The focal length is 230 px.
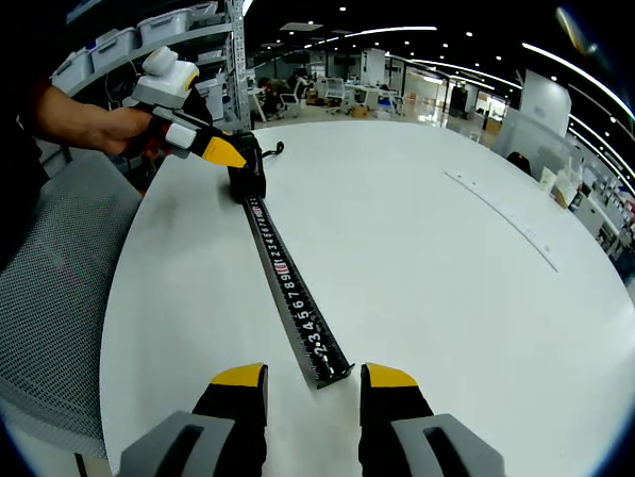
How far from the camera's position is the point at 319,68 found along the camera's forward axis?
4492mm

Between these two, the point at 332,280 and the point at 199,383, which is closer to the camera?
the point at 199,383

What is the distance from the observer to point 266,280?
0.192 m

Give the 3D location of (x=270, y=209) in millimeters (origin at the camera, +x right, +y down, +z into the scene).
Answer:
(-58, -37, 276)

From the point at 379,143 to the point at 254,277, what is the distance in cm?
45.4

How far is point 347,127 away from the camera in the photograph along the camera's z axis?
617 millimetres

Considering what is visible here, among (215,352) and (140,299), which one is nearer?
(215,352)

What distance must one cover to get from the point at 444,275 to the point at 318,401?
0.541 feet

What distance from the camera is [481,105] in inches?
148.33

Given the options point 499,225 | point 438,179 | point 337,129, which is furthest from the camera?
point 337,129

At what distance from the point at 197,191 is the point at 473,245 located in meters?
0.412

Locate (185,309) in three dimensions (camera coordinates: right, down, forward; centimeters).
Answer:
(-11.5, 6.0, 16.5)

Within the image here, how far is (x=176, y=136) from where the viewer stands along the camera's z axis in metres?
0.183

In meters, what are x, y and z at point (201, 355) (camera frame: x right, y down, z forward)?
(-0.087, 0.085, 0.135)

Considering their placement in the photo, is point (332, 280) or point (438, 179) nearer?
point (332, 280)

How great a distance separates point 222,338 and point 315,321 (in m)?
0.073

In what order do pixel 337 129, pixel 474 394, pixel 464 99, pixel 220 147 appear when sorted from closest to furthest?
1. pixel 474 394
2. pixel 220 147
3. pixel 337 129
4. pixel 464 99

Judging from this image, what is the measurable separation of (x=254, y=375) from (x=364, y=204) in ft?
0.792

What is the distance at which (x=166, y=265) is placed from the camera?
0.665ft

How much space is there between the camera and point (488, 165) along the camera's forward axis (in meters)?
0.498

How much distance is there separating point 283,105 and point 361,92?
163.5 centimetres

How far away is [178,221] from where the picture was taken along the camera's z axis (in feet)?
0.866

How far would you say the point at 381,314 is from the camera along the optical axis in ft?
0.549
